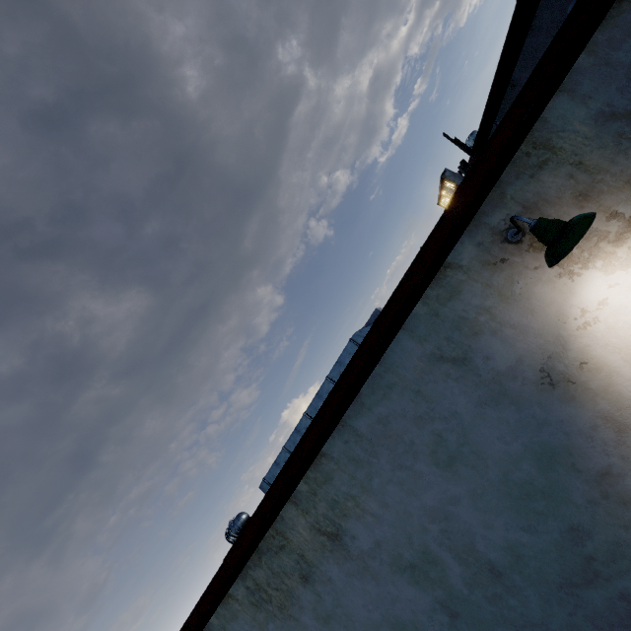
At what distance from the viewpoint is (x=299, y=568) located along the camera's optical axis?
3838 millimetres

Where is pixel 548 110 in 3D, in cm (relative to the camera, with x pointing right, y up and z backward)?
(207, 182, -280)

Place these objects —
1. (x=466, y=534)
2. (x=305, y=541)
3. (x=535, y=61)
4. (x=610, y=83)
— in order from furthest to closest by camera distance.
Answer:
(x=535, y=61) > (x=305, y=541) > (x=466, y=534) > (x=610, y=83)

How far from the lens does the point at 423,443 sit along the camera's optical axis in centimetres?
329

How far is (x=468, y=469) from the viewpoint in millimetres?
3154

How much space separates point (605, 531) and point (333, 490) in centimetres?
252

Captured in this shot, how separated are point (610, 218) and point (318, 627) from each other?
5315 mm

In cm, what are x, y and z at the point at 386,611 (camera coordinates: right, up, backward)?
(79, -329, -350)

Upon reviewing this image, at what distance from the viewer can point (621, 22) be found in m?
2.61

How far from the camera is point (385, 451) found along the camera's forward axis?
11.2 ft

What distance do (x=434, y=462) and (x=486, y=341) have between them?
136 cm

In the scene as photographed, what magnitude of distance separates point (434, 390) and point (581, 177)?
90.8 inches

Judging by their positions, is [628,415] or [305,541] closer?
[628,415]

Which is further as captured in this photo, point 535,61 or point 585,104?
point 535,61

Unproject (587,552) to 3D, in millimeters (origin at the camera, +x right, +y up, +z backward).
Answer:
(2460, -2148, -2857)

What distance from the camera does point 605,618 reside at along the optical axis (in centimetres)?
283

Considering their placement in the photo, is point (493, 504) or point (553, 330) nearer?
point (553, 330)

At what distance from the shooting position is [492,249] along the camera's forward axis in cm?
300

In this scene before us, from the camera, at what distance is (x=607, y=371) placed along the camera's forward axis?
275 cm

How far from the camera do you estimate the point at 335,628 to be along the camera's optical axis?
371cm

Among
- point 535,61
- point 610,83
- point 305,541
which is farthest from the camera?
point 535,61

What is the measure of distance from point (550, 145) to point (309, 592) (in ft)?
17.8

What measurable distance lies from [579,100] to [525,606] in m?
4.69
